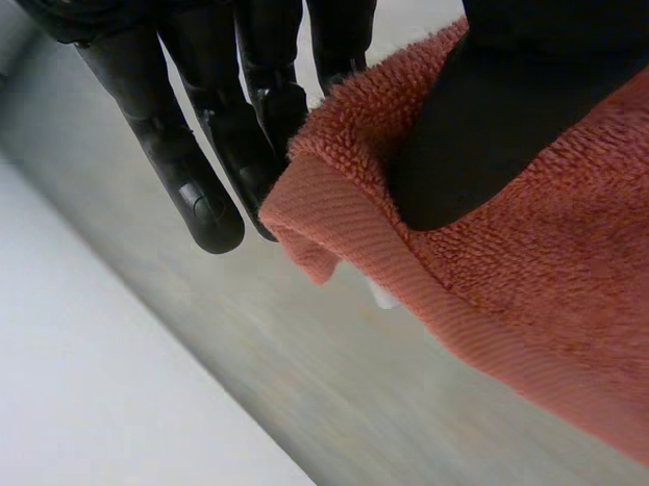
1. What's the as-the-crow-flies distance from the surface at (33, 390) to the surface at (209, 468)? Use a full sentence.
The direct distance between the surface at (33, 390) and the surface at (209, 468) works out to 0.256 m.
2. What's the as-the-crow-flies distance from the surface at (404, 353) to the surface at (98, 251)? Use a full sentence.
The direct distance between the surface at (404, 353) and the surface at (98, 251) works out to 0.637 m.
3. What's the as-the-crow-flies distance from the surface at (426, 339) to the surface at (572, 437)? Use a full sentence.
The direct distance between the surface at (426, 339) and the surface at (572, 437) works out to 0.183 m.
4. am i right that the surface at (572, 437) is further from camera than the surface at (209, 468)
nope
5. Do you think the surface at (351, 451) or the surface at (98, 251) is closer to the camera? Use a full sentence.
Between the surface at (351, 451) and the surface at (98, 251), the one closer to the camera is the surface at (351, 451).
6. Could you estimate how far the surface at (426, 339) is from the camera? Use a full sentence.
From the look of it, the surface at (426, 339) is 0.519 m from the camera.
